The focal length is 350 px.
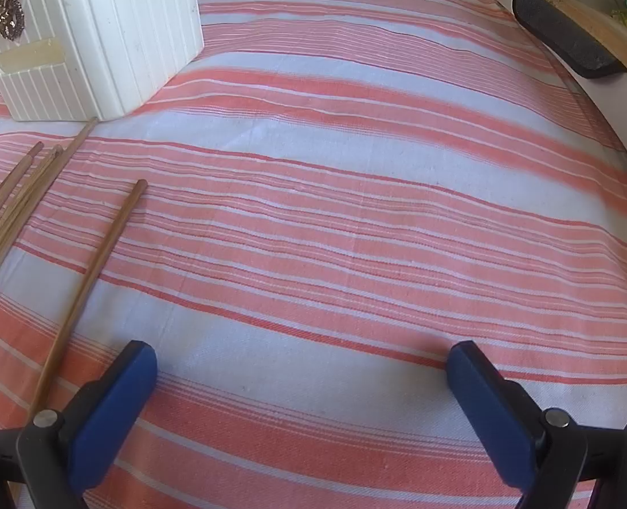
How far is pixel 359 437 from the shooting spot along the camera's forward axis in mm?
96

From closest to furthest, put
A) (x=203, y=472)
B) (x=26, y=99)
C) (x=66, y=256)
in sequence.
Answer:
(x=203, y=472), (x=66, y=256), (x=26, y=99)

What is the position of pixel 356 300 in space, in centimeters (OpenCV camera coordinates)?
(1.5, 1.6, 12.2)

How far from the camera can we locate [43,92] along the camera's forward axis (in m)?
0.170

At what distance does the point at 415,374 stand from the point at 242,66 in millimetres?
215

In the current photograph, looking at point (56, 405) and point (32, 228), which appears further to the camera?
point (32, 228)

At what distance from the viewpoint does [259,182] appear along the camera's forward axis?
6.04 inches

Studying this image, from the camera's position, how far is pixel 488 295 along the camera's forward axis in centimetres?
12.3

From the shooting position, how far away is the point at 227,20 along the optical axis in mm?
281

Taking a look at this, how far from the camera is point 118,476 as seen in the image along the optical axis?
83 millimetres

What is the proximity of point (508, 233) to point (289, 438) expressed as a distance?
12.1 cm

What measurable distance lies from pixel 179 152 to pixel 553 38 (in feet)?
1.246

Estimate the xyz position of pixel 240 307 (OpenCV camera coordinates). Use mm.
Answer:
(-25, 19, 120)

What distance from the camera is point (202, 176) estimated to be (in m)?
0.156

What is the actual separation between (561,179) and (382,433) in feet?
0.554

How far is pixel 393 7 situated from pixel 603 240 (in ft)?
1.066

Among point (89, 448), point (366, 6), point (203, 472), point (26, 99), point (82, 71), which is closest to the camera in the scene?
point (89, 448)

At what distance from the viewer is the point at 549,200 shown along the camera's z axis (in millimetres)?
152

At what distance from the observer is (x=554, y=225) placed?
0.143 meters

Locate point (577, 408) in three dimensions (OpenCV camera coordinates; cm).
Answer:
(9.9, 5.9, 9.5)

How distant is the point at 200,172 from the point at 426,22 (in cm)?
28.7

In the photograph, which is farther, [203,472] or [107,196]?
[107,196]

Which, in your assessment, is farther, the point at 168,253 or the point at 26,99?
the point at 26,99
